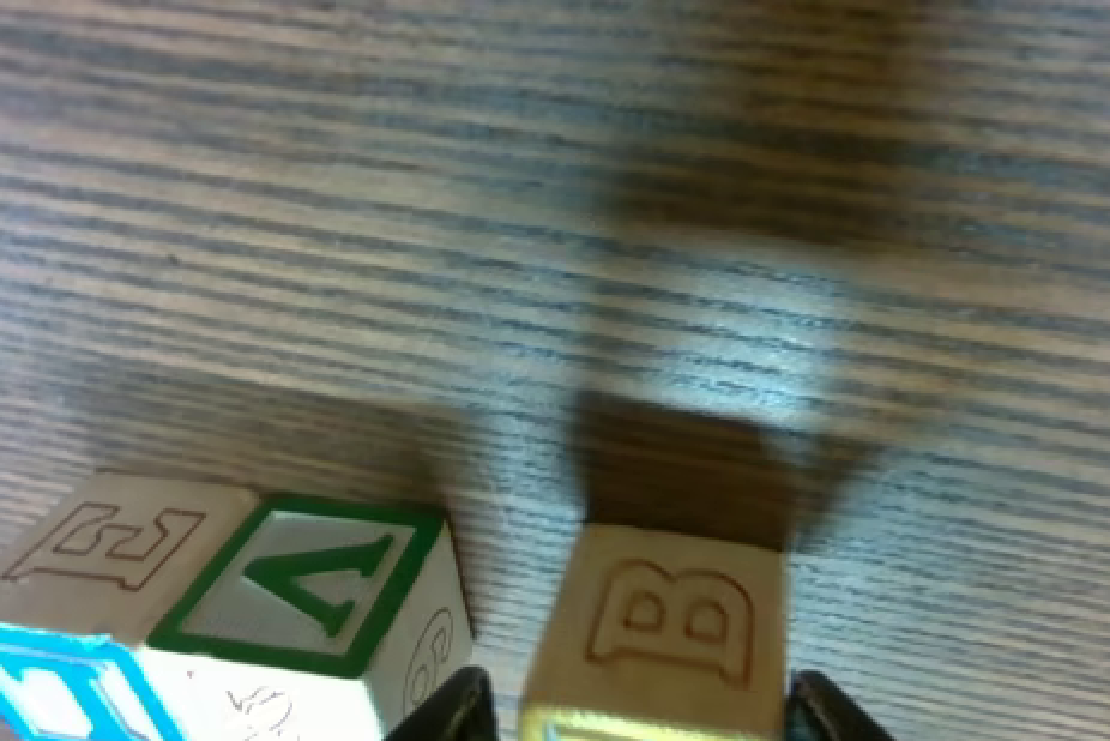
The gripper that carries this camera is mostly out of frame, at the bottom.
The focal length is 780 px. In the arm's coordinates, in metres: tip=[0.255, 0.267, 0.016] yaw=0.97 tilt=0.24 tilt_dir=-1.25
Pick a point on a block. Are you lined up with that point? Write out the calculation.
Block: at (650, 706)
Spot straight below the gripper: (634, 713)
Gap right in the picture ≈ 0.003 m
Gap up in the picture ≈ 0.010 m
Picture right, in the arm's axes = (cos(yaw), sin(yaw)) = (cos(0.97), sin(0.97)) = (0.565, 0.825)
Picture up, in the arm's axes = (-sin(yaw), cos(yaw)) = (-0.825, 0.565)
Move = gap right × picture right + gap up × picture up = 0.003 × (0.565, 0.825) + 0.010 × (-0.825, 0.565) = (-0.007, 0.008) m
New position = tip + move = (0.255, 0.267) + (-0.007, 0.008) = (0.248, 0.275) m
Length of the move = √((-0.007)² + 0.008²) = 0.011 m
Lined up (within 0.02 m)? 0.011 < 0.02, so yes
